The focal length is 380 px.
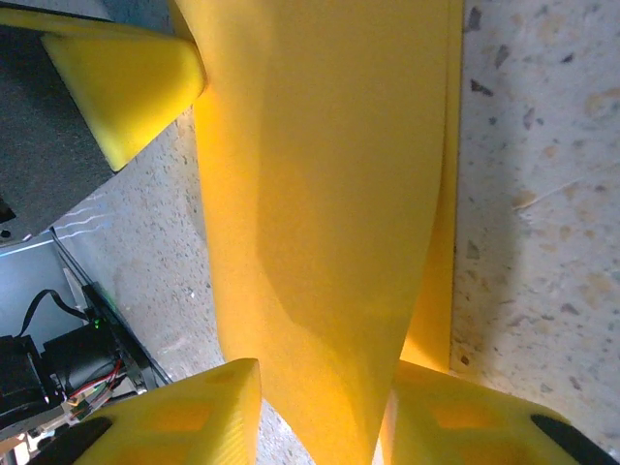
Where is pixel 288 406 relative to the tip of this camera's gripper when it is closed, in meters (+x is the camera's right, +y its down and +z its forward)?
(-0.010, 0.031, 0.054)

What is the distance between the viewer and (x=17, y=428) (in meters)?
0.328

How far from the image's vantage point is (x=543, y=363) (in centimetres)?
6.8

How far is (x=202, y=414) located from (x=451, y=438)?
0.043 metres

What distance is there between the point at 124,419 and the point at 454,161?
73 mm

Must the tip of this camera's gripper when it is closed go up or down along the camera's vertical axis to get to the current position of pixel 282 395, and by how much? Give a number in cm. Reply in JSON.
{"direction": "down", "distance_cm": 2.8}

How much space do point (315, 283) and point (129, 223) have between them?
0.180 meters

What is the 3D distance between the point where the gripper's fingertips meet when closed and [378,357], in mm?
16

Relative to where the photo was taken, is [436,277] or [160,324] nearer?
[436,277]

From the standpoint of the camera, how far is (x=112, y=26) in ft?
0.328

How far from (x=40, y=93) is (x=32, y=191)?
2.7 centimetres

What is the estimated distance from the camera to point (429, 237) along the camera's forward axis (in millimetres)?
77

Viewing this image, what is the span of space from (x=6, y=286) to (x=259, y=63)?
0.711 metres

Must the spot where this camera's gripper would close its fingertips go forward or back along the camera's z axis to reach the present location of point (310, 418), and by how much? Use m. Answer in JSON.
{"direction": "forward", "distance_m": 0.043}

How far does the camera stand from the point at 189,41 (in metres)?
0.117

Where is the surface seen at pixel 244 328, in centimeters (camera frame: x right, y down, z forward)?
(-2.8, 3.8, 15.7)

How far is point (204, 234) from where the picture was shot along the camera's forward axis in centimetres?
16.0

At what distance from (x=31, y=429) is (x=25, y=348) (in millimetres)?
72

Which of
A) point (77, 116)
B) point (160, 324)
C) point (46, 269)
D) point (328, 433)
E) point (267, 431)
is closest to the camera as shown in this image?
point (77, 116)

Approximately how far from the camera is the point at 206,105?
12.3 cm

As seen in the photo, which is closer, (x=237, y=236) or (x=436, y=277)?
(x=436, y=277)

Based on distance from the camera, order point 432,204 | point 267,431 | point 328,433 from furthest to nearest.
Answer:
point 267,431 → point 328,433 → point 432,204

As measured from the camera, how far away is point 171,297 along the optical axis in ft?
0.749

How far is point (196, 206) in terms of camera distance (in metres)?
0.158

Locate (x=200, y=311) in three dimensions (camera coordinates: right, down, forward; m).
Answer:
(-0.058, 0.039, 0.198)

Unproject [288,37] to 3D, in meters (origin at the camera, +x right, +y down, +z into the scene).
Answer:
(-0.005, -0.047, 0.088)

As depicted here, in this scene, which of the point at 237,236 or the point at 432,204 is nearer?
the point at 432,204
